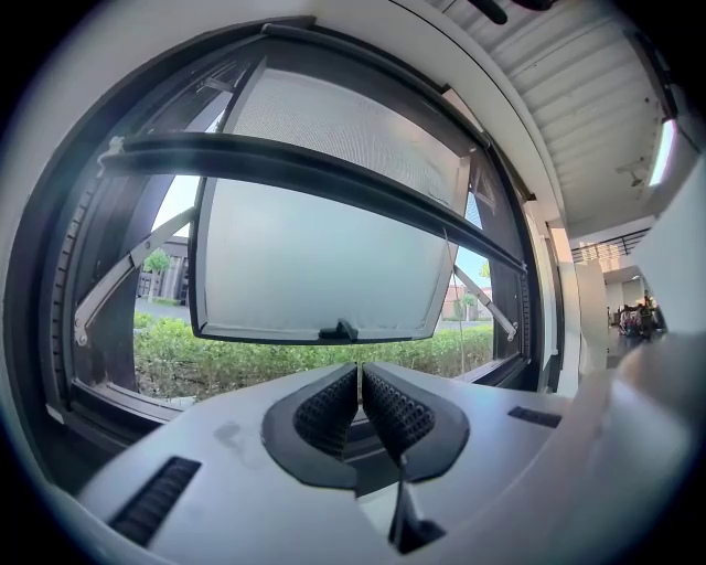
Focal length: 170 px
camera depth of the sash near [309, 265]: 0.432 metres
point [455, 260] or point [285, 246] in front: point [285, 246]
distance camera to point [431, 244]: 0.568 metres
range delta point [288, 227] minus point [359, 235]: -0.074 metres
